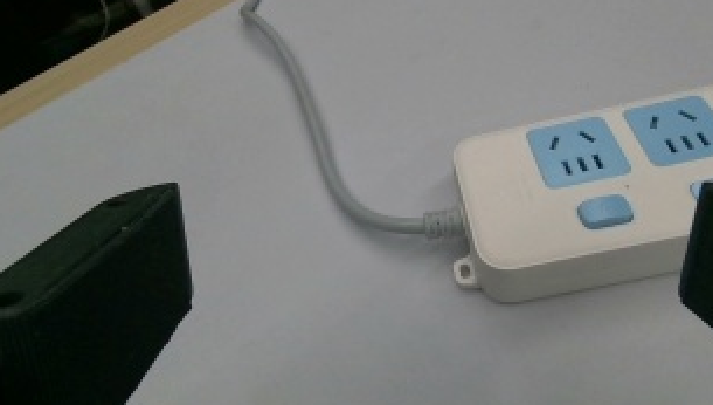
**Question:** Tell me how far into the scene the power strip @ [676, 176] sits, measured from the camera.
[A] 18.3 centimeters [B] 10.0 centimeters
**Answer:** A

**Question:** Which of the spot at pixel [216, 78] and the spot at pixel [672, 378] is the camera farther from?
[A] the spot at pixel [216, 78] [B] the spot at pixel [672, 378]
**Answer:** A

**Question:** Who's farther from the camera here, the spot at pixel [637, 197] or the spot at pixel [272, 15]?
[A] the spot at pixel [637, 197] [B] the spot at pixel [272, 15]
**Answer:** B

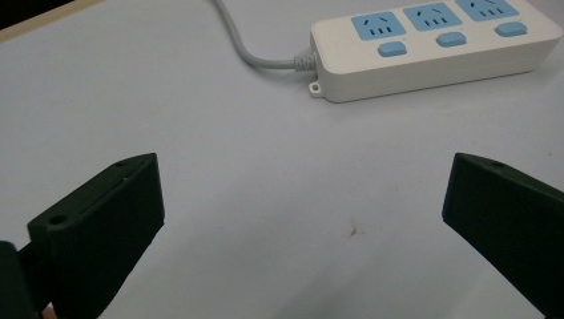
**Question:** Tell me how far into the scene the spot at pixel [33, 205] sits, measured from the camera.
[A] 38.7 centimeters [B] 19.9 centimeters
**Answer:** B

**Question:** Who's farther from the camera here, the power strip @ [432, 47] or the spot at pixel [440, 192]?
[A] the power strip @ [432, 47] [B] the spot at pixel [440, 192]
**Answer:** A

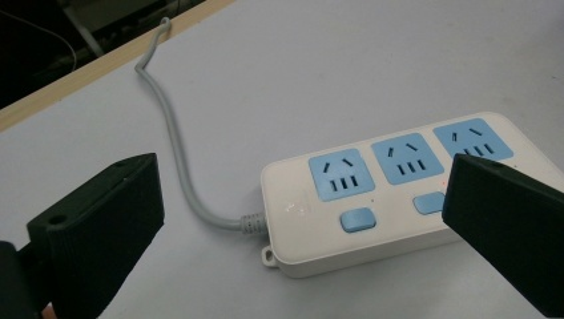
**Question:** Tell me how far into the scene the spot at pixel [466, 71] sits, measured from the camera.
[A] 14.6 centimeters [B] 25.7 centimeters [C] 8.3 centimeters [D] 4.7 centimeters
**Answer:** B

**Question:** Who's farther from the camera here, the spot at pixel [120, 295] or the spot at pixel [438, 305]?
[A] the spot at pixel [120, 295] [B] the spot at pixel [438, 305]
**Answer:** A

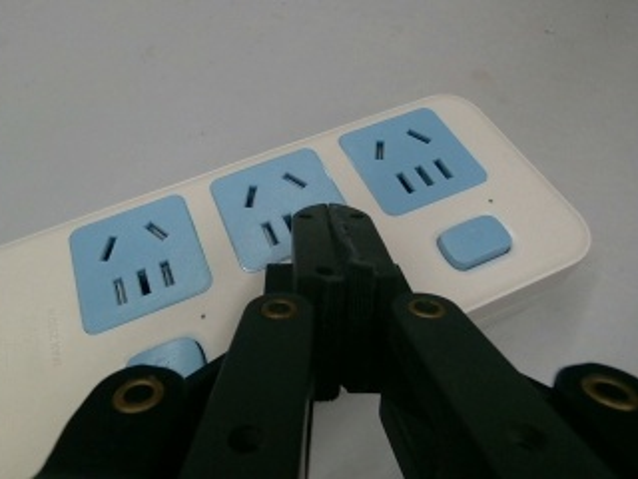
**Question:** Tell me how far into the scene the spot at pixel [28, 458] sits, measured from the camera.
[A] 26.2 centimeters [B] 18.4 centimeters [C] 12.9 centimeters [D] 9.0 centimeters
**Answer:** D

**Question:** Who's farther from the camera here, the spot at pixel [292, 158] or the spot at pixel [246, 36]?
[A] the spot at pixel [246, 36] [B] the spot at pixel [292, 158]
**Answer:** A

